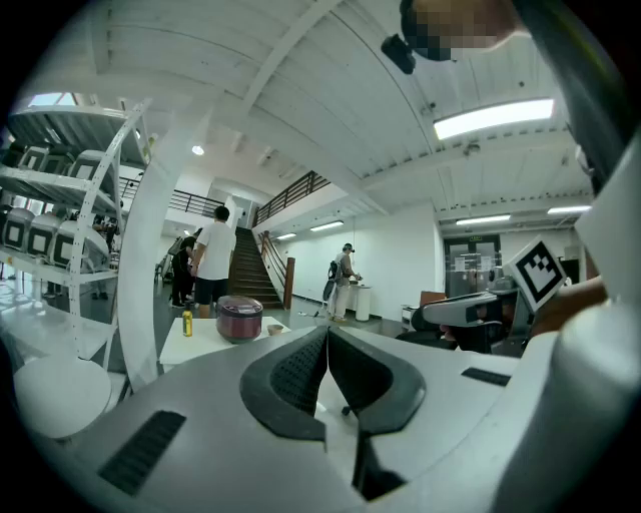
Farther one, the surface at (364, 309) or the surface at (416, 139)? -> surface at (364, 309)
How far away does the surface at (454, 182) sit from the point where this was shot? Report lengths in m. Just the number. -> 2.02
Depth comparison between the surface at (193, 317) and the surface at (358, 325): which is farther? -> surface at (358, 325)
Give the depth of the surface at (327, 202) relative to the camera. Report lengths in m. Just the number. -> 3.03
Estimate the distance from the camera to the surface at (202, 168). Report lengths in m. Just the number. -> 5.26
